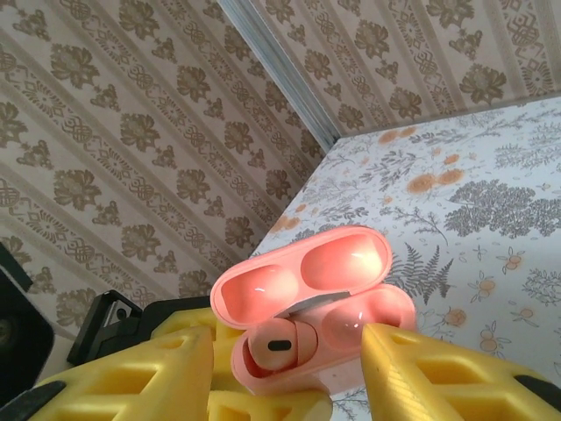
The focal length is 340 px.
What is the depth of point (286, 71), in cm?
75.0
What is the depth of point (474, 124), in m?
0.513
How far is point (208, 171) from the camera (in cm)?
67.8
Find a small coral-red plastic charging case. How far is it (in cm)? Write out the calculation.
Pixel: (345, 259)
Opposite edges: (289, 244), (342, 390)
Apparent size = sqrt((342 - 289)^2 + (390 - 244)^2) = 155 px
True size ≈ 4.9 cm
Distance from the camera = focal length * true size / apparent size = 340 * 4.9 / 155 = 10.7 cm
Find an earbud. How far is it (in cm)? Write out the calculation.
Pixel: (281, 344)
Opposite edges: (248, 345), (316, 345)
Apparent size = 316 - 248 = 68 px
True size ≈ 2.1 cm
Distance from the camera = focal length * true size / apparent size = 340 * 2.1 / 68 = 10.5 cm
